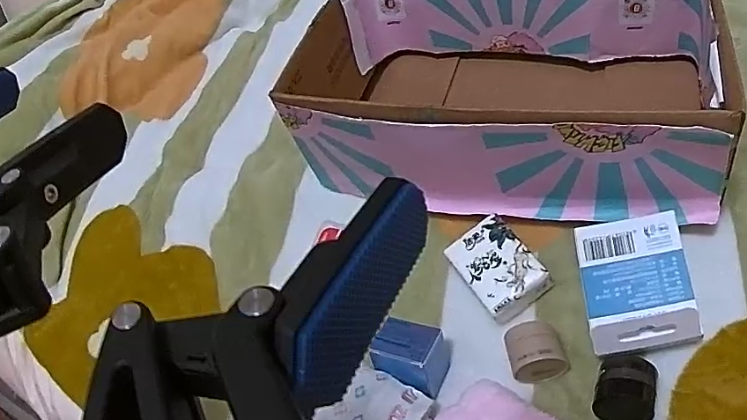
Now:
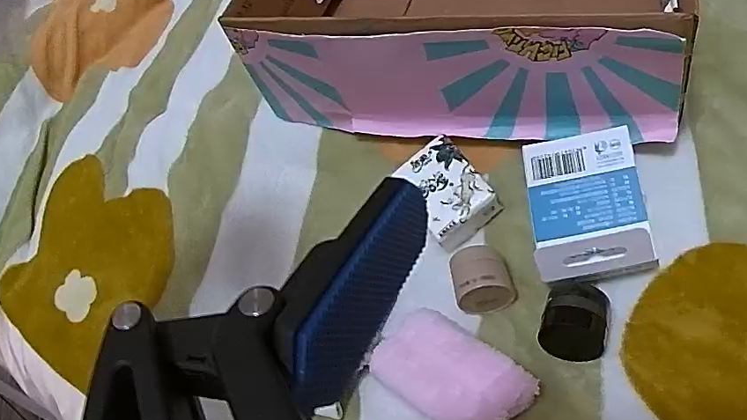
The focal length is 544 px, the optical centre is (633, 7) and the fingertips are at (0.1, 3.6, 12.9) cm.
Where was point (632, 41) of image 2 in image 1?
[684, 136]
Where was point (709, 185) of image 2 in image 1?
out of view
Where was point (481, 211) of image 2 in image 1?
[534, 288]
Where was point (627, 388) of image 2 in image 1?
out of view
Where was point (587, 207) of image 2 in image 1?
[638, 286]
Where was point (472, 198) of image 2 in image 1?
[526, 276]
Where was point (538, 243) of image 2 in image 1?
[592, 320]
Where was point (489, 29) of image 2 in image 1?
[548, 123]
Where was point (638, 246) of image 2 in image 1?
[686, 323]
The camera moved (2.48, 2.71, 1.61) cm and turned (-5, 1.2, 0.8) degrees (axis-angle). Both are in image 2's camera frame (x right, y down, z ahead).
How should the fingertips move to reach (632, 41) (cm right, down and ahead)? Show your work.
Same point in image 1: (684, 136)
Lens distortion: small
Corrected for the turn = (684, 136) rotated by (5, -1.2, -0.8) degrees = (673, 86)
Disparity in y = 86 - 41 = 45 px
Pixels from centre = 86 - 7 = 79 px
Depth = (focal length · move down - pixels from centre · move ahead) / disparity = (544 · 2.71 - 79 · 1.61) / 45 = (1474.24 - 127.19) / 45 = 1347.05 / 45 = 29.9 cm
Right of the camera = (x - centre x) · depth / focal length = (632 - 633) · 29.9 / 544 = -0.1 cm
Down from the camera = (y - centre y) · depth / focal length = (41 - 7) · 29.9 / 544 = 1.9 cm
Offset = (right, down, depth) - fingertips = (-0.1, 1.9, 29.9) - (0.1, 3.6, 12.9) = (-0.2, -1.7, 17.0) cm
Is that point where the fingertips would close? no
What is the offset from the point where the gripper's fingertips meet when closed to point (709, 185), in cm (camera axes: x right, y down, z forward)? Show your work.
Same point in image 1: out of view, so can't triangulate
Depth by eye ≈ 31.4 cm
Right of the camera ≈ 4.6 cm
Down from the camera ≈ 10.7 cm
Offset = (right, down, depth) - fingertips = (4.6, 10.7, 31.4) - (0.1, 3.6, 12.9) = (4.5, 7.1, 18.5) cm
Is that point where the fingertips would close? no
